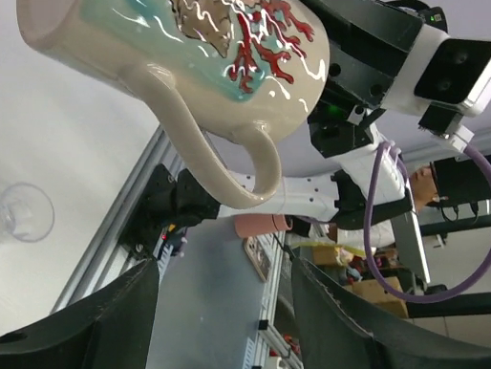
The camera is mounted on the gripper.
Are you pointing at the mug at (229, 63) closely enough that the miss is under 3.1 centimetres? No.
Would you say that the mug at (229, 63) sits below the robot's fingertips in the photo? No.
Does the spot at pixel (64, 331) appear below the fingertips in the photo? Yes.
